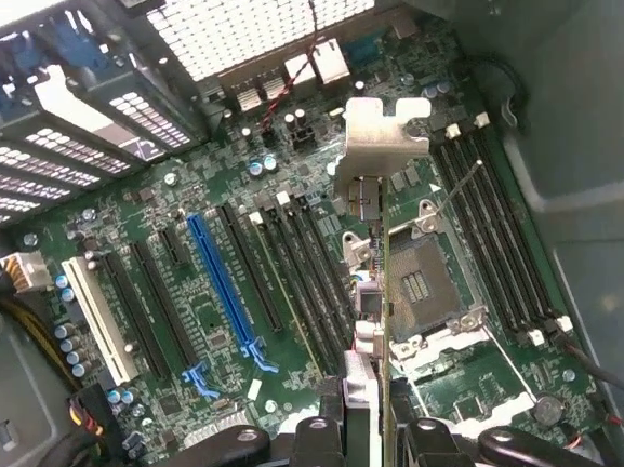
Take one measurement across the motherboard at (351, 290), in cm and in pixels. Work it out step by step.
Real size ≈ 30.2 cm
Opposite edges: (108, 398), (527, 213)
Apparent size = √((527 - 108)² + (398 - 213)²) = 458 px
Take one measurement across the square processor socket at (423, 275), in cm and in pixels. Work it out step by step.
Real size ≈ 6.2 cm
Opposite edges: (422, 237), (426, 330)
Apparent size = √((426 - 422)² + (330 - 237)²) = 93 px
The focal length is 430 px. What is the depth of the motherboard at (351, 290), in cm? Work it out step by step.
Depth = focal length × real size / apparent size = 430 × 30.2 / 458 = 28.4 cm
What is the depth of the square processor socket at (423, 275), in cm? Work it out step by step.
Depth = focal length × real size / apparent size = 430 × 6.2 / 93 = 28.7 cm
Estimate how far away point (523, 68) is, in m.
0.235
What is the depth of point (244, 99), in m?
0.265
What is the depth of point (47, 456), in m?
0.219
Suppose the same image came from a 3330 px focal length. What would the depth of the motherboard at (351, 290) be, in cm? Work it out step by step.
Depth = focal length × real size / apparent size = 3330 × 30.2 / 458 = 219.6 cm
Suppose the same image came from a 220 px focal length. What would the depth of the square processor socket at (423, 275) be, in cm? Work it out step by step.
Depth = focal length × real size / apparent size = 220 × 6.2 / 93 = 14.7 cm
